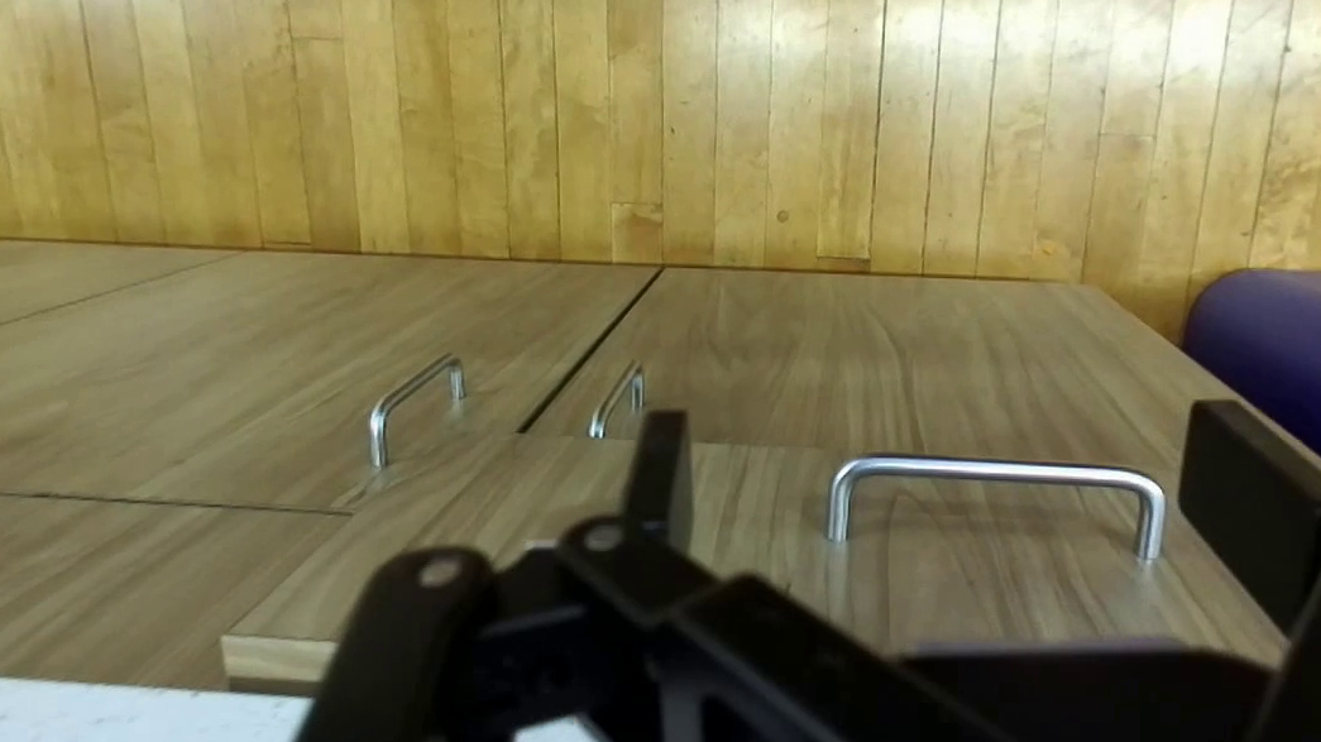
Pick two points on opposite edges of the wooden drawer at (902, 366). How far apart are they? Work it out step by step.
Real span: about 43.3 cm
Edges: (602, 344), (1226, 390)
Apparent span = sqrt((1226 - 602)^2 + (390 - 344)^2) = 626 px
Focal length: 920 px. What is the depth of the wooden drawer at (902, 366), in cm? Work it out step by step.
Depth = focal length * real span / apparent span = 920 * 43.3 / 626 = 63.6 cm
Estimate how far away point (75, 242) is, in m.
0.992
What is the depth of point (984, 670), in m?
0.091
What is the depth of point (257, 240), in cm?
106.0
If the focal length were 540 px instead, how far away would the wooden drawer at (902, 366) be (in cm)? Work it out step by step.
Depth = focal length * real span / apparent span = 540 * 43.3 / 626 = 37.4 cm
